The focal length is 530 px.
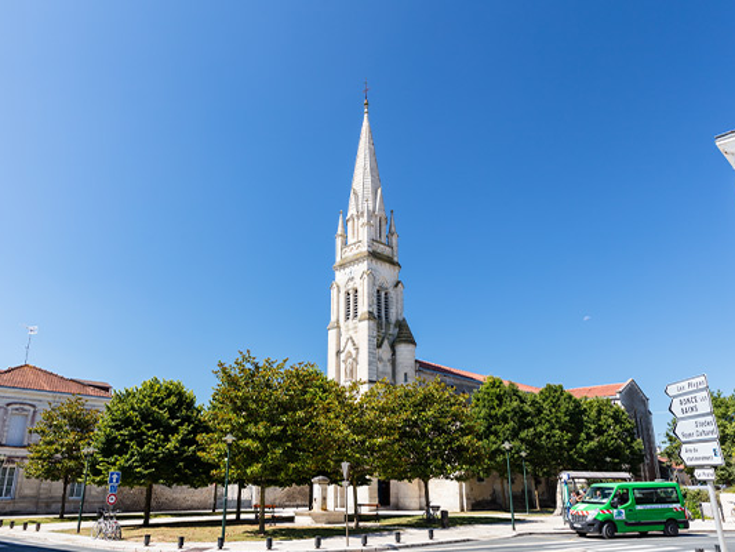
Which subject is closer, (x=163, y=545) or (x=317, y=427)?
(x=163, y=545)

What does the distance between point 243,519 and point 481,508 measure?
2174 centimetres

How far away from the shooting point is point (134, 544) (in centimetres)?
2084

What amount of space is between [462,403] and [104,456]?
846 inches

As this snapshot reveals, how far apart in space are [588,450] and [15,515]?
146 ft

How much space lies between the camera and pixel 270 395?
2564 centimetres

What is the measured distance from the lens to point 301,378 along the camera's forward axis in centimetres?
2713

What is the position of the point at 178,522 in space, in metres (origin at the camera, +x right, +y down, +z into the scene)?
(-11.22, 14.60, 31.31)

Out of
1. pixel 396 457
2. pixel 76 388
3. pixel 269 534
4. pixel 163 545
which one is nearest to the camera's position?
pixel 163 545

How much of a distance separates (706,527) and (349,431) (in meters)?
18.9

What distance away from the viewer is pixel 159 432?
30.6 meters

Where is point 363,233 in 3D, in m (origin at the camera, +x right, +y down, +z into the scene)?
(-0.51, -4.76, 60.62)

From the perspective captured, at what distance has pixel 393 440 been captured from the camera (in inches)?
1199

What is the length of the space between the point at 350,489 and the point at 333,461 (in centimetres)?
2174

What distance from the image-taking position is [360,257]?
58979mm

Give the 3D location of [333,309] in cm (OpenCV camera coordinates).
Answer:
(-393, 382, 6021)

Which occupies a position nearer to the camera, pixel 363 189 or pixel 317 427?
pixel 317 427

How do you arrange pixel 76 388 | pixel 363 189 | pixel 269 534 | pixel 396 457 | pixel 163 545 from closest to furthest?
pixel 163 545 < pixel 269 534 < pixel 396 457 < pixel 76 388 < pixel 363 189

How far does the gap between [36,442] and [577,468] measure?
43981 mm

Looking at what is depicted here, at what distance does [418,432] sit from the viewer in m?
31.6

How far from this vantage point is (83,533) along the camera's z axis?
81.7ft

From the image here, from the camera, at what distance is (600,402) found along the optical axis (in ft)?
165

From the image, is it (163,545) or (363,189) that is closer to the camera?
(163,545)
